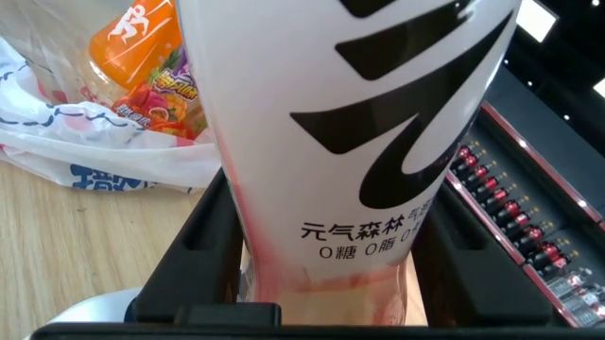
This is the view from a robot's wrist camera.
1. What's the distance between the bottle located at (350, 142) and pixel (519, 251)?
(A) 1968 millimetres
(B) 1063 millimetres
(A) 1968 millimetres
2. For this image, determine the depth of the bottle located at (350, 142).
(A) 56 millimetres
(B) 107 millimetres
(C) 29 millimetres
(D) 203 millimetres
(A) 56 millimetres
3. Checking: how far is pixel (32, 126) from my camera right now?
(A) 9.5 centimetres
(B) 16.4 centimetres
(B) 16.4 centimetres
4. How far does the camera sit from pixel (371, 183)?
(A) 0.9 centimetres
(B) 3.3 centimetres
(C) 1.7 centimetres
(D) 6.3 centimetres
(D) 6.3 centimetres
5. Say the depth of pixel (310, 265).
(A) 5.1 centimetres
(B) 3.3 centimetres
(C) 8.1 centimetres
(C) 8.1 centimetres
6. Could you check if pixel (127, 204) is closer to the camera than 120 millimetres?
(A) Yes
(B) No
(B) No
